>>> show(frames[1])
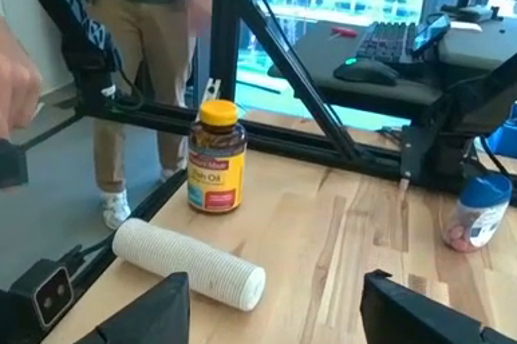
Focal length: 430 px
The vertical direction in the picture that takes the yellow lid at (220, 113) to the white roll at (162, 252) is down.
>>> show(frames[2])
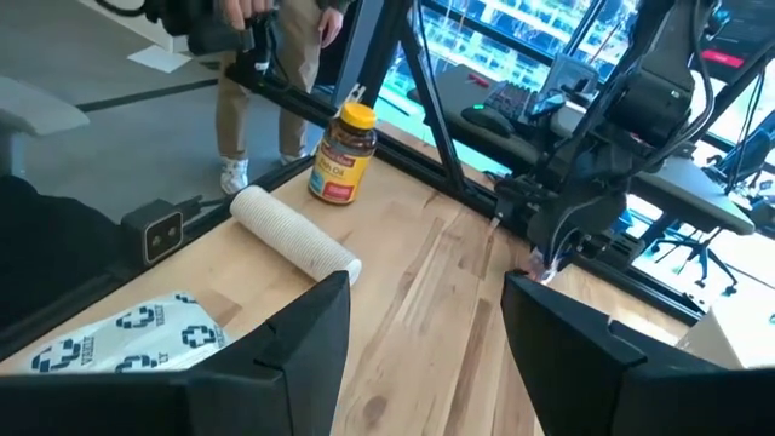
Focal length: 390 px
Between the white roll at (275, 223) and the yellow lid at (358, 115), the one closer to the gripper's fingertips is the white roll.
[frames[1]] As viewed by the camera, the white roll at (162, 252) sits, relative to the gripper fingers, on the left.
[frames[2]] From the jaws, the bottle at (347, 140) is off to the left as seen in the photo.
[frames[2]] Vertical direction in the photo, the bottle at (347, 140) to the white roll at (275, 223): down.
